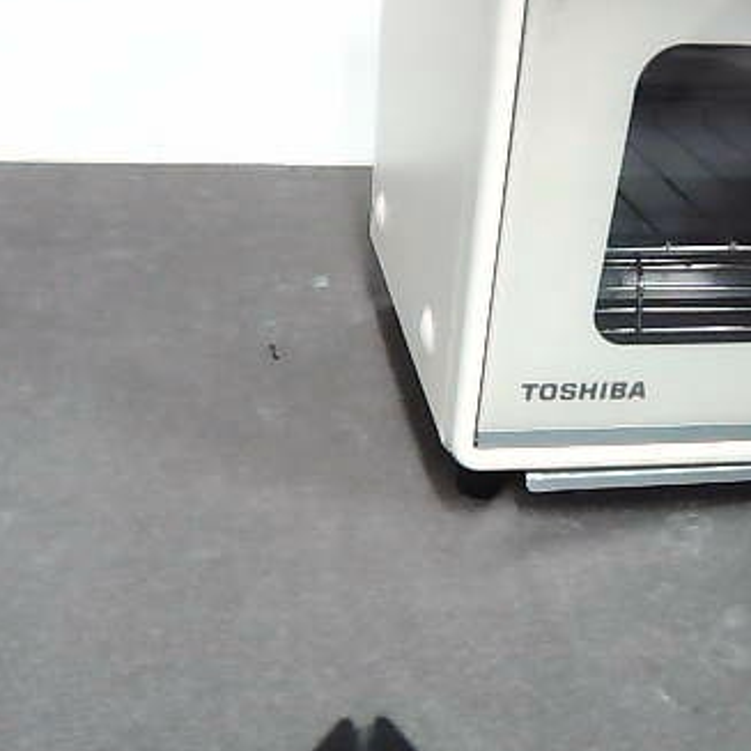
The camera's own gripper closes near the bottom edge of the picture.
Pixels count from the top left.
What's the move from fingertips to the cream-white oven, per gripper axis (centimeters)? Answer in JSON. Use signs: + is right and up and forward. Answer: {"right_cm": 6.4, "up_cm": 4.0, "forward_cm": 20.8}
